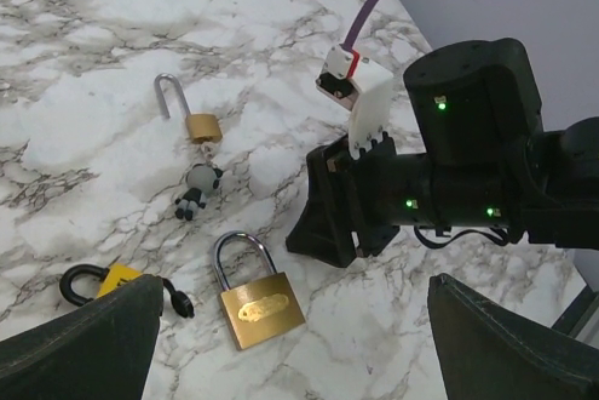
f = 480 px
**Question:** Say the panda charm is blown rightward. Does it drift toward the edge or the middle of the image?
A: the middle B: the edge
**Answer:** A

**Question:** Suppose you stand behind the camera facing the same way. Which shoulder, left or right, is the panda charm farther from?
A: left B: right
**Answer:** B

